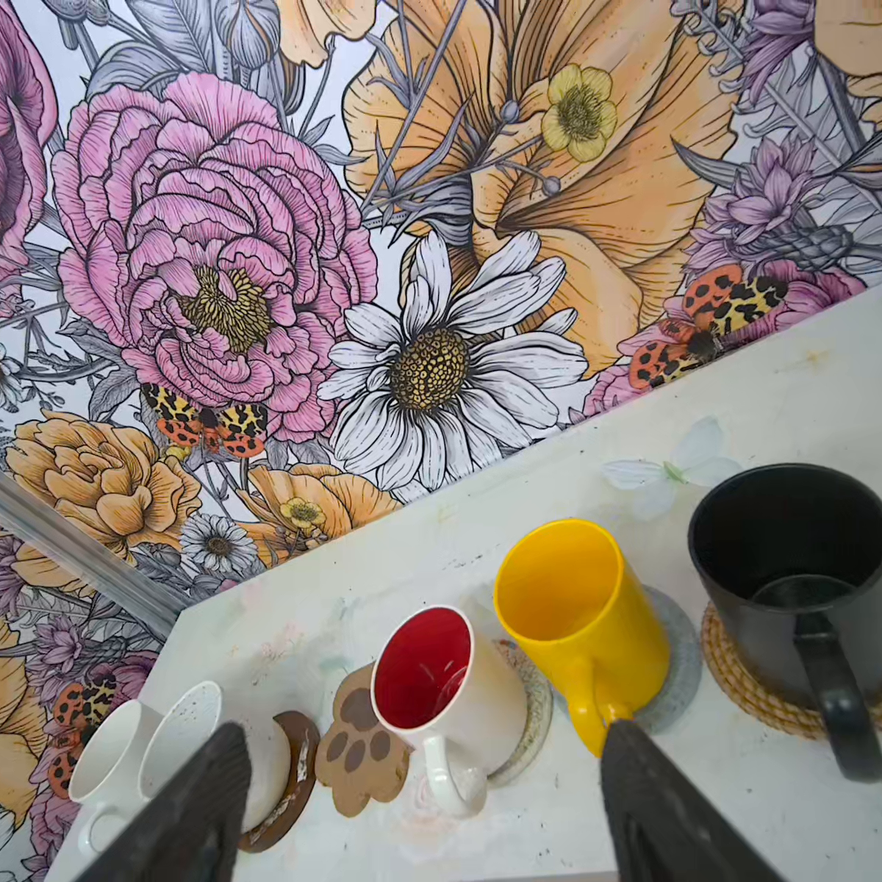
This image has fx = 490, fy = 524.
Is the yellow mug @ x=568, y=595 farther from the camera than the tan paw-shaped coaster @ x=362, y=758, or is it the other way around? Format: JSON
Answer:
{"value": "tan paw-shaped coaster"}
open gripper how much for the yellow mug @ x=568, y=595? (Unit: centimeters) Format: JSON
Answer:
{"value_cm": 7.1}
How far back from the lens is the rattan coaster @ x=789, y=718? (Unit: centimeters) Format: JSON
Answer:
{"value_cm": 26.8}
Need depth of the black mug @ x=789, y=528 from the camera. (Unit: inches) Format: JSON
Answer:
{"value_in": 10.9}
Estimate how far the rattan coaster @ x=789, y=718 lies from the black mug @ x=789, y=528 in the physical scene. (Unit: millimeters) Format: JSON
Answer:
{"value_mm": 96}
